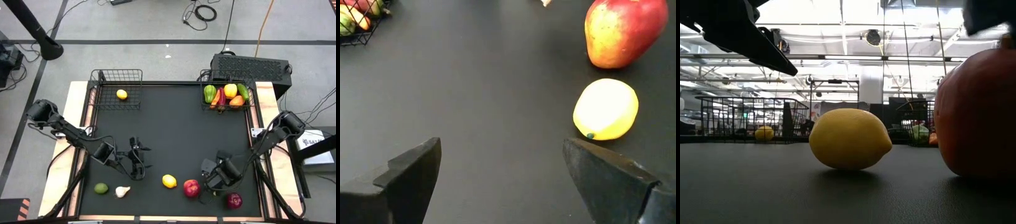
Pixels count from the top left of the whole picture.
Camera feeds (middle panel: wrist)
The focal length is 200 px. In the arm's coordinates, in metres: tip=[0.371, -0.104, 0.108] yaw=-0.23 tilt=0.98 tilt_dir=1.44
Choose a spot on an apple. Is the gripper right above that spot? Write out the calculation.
Apple: pixel (624, 30)
Going straight down, the gripper lands at: (509, 198)
Error right in the picture ~ 0.129 m
Error up in the picture ~ 0.140 m
Picture right, in the arm's axes = (cos(yaw), sin(yaw)) = (cos(-0.23), sin(-0.23)) = (0.974, -0.228)
Picture up, in the arm's axes = (-sin(yaw), cos(yaw)) = (0.228, 0.974)
Move = error right * picture right + error up * picture up = 0.129 * (0.974, -0.228) + 0.140 * (0.228, 0.974) = (0.158, 0.107) m
Target = tip + move = (0.371, -0.104) + (0.158, 0.107) = (0.529, 0.003) m
Distance to move = sqrt(0.158**2 + 0.107**2) = 0.191 m
Lined up (within 0.02 m)? 0.191 >= 0.02, so no
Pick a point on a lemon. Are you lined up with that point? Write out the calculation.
Lemon: pixel (606, 109)
Going straight down, the gripper lands at: (509, 198)
Error right in the picture ~ 0.095 m
Error up in the picture ~ 0.063 m
Picture right, in the arm's axes = (cos(yaw), sin(yaw)) = (cos(-0.23), sin(-0.23)) = (0.974, -0.228)
Picture up, in the arm's axes = (-sin(yaw), cos(yaw)) = (0.228, 0.974)
Move = error right * picture right + error up * picture up = 0.095 * (0.974, -0.228) + 0.063 * (0.228, 0.974) = (0.107, 0.040) m
Target = tip + move = (0.371, -0.104) + (0.107, 0.040) = (0.478, -0.064) m
Distance to move = sqrt(0.107**2 + 0.040**2) = 0.114 m
Lined up (within 0.02 m)? 0.114 >= 0.02, so no
